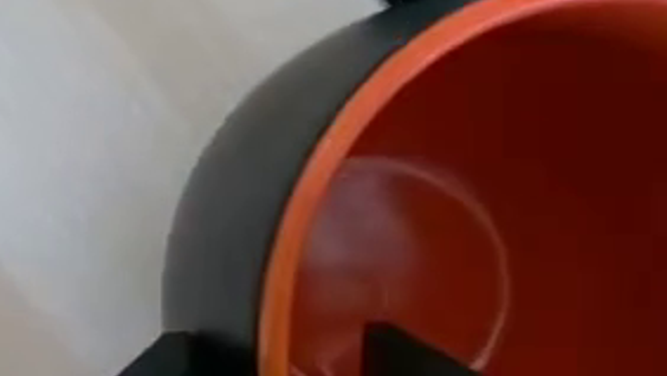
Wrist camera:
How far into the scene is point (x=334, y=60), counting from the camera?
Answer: Close to 10.1 centimetres.
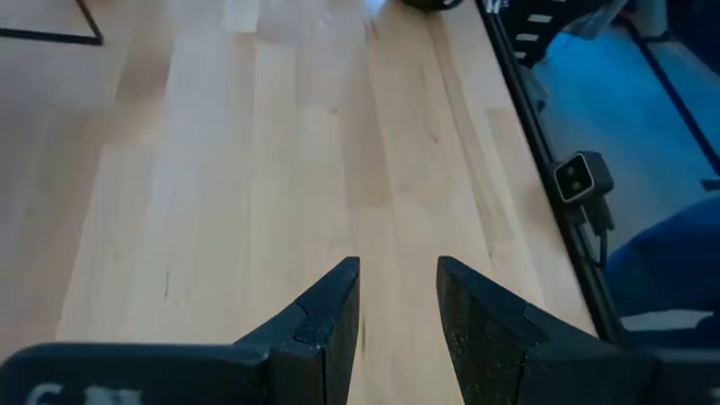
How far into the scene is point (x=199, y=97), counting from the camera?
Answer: Close to 39.7 centimetres.
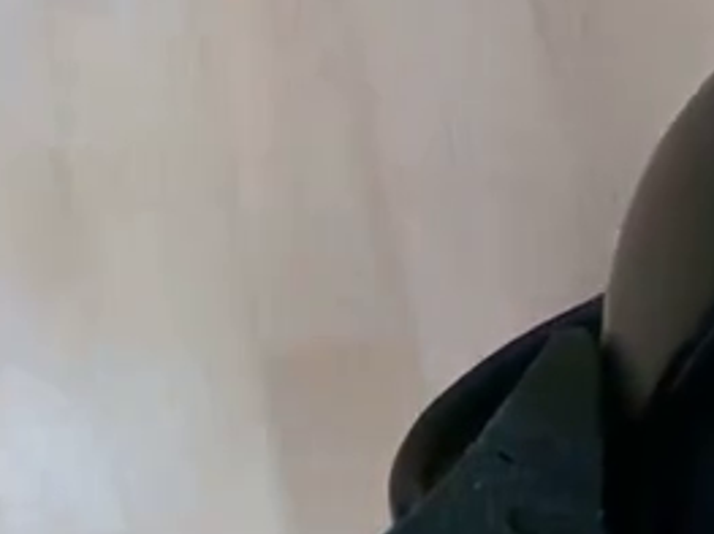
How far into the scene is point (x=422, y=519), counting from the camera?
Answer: Close to 6.3 centimetres.
